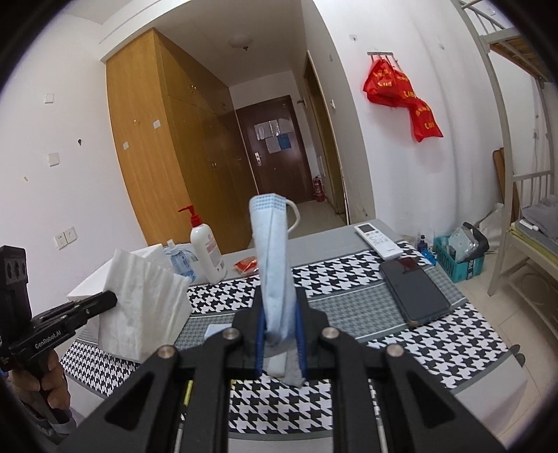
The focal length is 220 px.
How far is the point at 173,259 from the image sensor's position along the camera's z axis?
0.52m

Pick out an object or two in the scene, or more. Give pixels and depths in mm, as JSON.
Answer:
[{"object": "light blue face mask", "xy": [272, 250], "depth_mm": 110}, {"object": "remote control", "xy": [379, 240], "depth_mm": 449}, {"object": "dark phone", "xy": [414, 293], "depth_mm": 277}, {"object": "table", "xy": [435, 351], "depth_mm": 186}]

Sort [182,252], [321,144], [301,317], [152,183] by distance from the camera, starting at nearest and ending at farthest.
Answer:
1. [301,317]
2. [182,252]
3. [152,183]
4. [321,144]

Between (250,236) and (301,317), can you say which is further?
(250,236)

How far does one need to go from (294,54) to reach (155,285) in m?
3.35

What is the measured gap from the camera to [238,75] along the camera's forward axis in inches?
110.60

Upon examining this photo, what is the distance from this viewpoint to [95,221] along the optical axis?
1087mm

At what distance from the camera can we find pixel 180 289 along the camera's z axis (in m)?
0.26

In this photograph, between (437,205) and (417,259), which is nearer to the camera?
(417,259)

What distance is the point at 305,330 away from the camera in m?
0.08

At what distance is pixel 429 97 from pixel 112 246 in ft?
8.27

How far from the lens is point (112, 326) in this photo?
0.526 feet

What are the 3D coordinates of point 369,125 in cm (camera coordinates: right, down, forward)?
(56.0, -69.4, 111.8)

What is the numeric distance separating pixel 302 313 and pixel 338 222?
2689mm

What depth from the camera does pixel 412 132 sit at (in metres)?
1.09

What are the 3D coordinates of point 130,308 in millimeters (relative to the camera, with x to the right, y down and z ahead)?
(-161, 77, 181)

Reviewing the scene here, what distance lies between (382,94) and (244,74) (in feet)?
9.71

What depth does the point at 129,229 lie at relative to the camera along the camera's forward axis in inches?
56.63
